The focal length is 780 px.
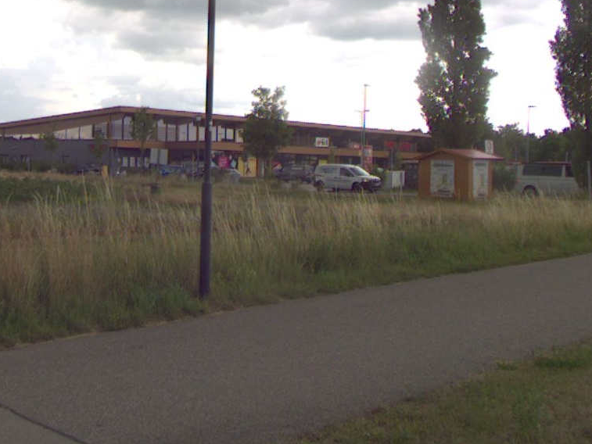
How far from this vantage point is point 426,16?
46.5m

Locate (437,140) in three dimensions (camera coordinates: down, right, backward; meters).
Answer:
(-4.54, 7.78, -47.18)

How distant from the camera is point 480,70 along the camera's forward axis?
47.8 meters

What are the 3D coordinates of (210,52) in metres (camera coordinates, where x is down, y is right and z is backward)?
(-1.70, -0.89, -8.08)

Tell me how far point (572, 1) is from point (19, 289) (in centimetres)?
3947

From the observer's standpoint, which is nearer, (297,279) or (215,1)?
(215,1)

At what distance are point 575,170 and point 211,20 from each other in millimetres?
40734

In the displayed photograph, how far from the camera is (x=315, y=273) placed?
10.1m

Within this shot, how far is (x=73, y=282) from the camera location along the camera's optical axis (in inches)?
295

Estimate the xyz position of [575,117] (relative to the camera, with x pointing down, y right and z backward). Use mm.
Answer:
(-5016, 13299, -41935)

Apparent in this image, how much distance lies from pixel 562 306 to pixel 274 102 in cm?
4783

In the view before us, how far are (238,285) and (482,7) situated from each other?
39.9m

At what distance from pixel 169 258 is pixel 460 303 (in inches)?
124

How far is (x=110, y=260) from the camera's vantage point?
26.0 feet

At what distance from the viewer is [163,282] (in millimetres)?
8212

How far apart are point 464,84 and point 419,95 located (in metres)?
2.45

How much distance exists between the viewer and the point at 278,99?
5664 cm

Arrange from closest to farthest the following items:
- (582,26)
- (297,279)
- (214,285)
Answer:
(214,285)
(297,279)
(582,26)

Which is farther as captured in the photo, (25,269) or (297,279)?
(297,279)

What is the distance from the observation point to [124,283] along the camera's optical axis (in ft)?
25.9

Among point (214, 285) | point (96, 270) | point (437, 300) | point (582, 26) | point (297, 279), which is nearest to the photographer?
point (96, 270)

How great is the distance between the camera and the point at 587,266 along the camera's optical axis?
13192mm

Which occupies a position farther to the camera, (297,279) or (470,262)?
(470,262)
